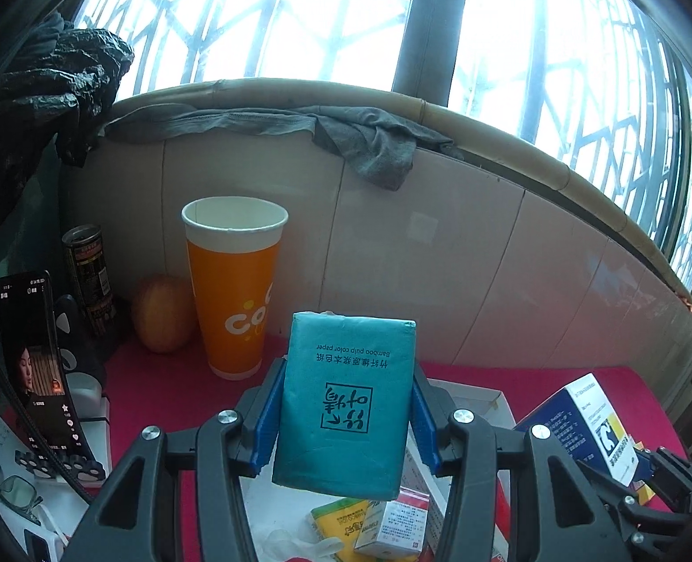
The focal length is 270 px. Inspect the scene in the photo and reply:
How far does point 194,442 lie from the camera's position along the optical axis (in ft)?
0.212

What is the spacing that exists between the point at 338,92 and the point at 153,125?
0.195 m

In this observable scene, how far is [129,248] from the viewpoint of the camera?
267 mm

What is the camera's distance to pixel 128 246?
0.871 feet

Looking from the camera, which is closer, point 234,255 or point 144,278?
point 234,255

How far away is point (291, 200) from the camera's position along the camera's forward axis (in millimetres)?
252

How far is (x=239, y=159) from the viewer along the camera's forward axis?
230mm

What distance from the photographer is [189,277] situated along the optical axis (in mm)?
287

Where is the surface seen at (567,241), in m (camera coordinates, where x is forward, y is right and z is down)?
(0.265, 0.285, -0.055)

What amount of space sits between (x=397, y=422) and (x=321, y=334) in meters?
0.044

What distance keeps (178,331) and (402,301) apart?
24.6 centimetres

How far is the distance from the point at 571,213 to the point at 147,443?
418 mm

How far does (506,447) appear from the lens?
0.201 ft

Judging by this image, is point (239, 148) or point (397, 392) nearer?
point (397, 392)

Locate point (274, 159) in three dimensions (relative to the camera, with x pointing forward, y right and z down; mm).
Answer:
(233, -67, -114)

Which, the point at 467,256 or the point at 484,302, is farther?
the point at 484,302

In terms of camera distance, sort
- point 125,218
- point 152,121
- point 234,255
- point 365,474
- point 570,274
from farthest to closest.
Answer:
1. point 570,274
2. point 125,218
3. point 152,121
4. point 234,255
5. point 365,474

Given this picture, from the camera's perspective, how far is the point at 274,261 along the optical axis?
0.702 feet

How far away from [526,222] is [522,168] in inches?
2.78

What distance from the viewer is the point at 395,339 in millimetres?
99

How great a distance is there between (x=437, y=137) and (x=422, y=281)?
0.154 m

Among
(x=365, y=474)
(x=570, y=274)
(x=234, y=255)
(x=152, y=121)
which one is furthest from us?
(x=570, y=274)

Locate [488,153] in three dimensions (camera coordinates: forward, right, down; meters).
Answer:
(0.255, 0.160, -0.146)
